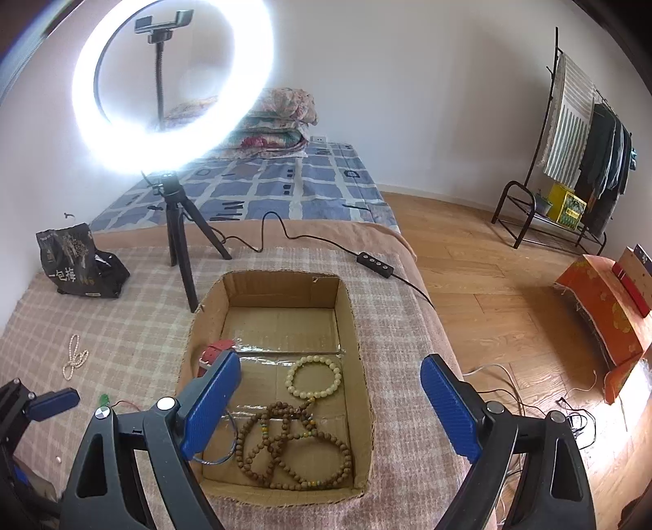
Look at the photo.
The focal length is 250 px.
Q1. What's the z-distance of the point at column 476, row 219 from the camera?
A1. I'd say 149.5cm.

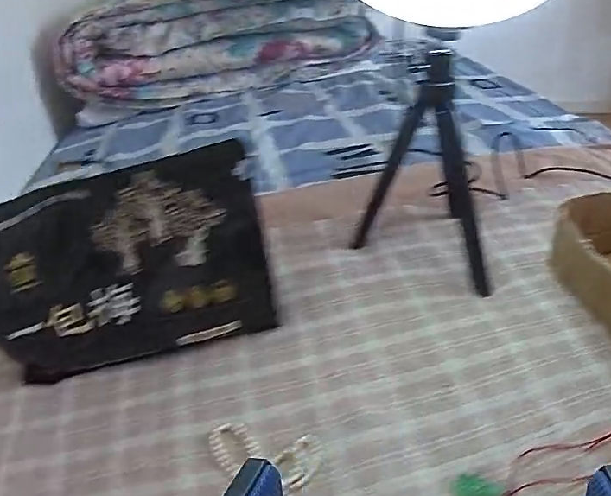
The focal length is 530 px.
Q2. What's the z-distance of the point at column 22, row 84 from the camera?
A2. I'd say 93.2cm.

